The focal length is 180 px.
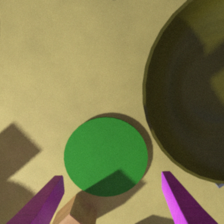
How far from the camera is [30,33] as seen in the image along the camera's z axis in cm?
19.3

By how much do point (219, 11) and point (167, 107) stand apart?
0.338 feet

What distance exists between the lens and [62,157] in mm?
214

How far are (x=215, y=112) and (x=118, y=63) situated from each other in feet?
0.400

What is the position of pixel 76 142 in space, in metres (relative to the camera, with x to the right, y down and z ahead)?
(-0.040, 0.034, 0.206)

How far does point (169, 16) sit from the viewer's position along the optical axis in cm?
18.7

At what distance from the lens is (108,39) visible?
7.55 inches

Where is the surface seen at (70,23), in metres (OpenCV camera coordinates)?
(-0.043, -0.092, 0.190)

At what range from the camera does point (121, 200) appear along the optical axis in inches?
8.72

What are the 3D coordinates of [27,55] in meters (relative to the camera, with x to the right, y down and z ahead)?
(-0.089, -0.060, 0.196)

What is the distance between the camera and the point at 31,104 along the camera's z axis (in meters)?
0.205

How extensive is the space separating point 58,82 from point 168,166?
160mm

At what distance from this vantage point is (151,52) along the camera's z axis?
15.4cm

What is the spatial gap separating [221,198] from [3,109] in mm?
280

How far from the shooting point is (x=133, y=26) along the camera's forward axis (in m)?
0.189

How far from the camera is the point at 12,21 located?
0.627 ft
